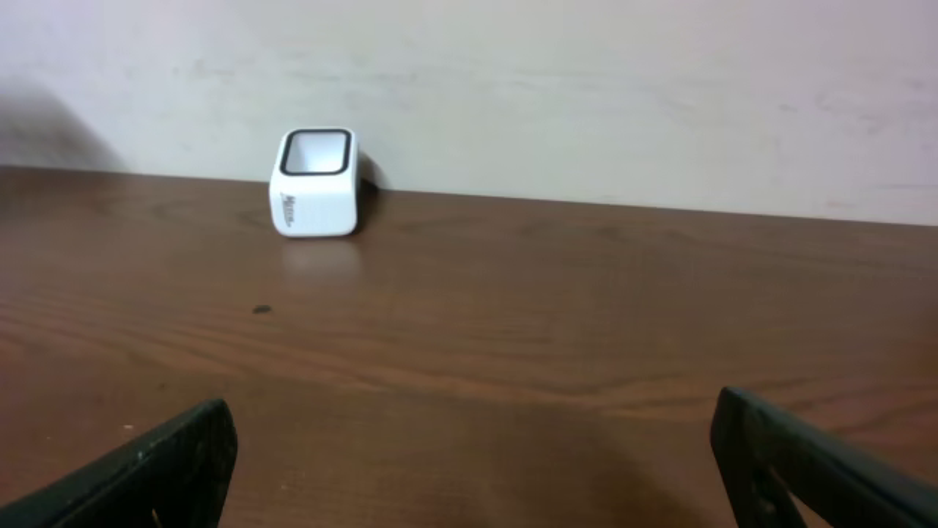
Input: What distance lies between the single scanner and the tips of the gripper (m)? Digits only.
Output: 0.425
